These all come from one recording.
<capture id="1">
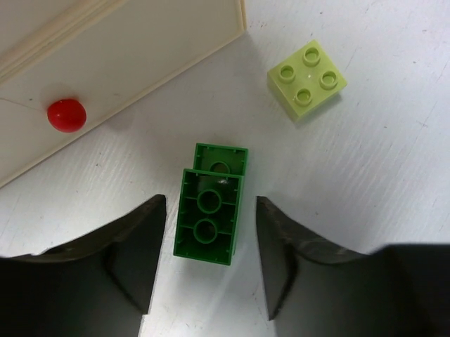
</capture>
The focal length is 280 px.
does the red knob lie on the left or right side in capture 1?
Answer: Left.
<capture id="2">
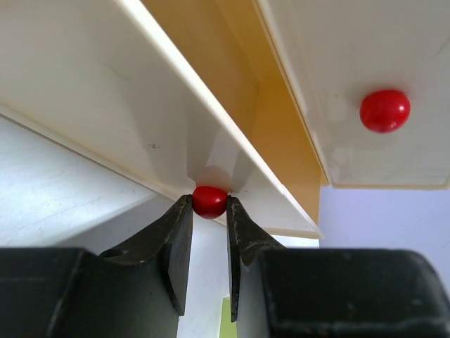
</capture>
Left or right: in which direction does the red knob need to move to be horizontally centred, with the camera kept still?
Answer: Left.
